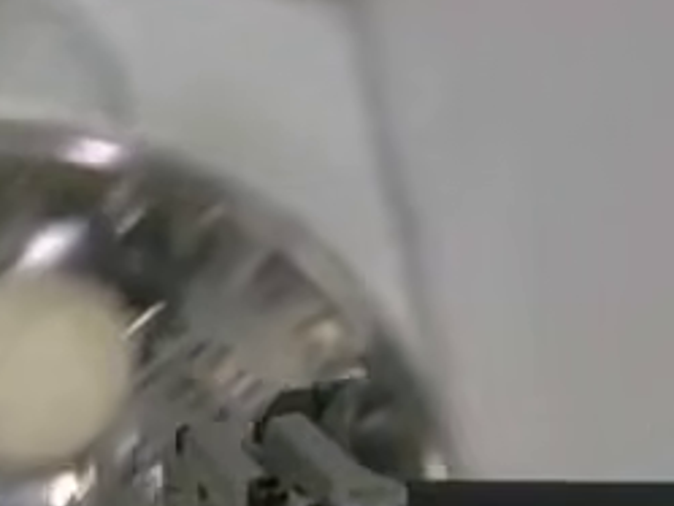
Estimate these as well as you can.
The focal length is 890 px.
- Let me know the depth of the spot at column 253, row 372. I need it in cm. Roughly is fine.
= 42
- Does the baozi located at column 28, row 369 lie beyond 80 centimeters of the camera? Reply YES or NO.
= NO
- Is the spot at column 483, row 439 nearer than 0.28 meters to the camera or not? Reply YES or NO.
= NO
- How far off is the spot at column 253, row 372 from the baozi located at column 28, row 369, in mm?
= 99
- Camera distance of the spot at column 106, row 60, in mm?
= 683
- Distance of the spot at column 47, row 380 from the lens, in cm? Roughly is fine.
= 36
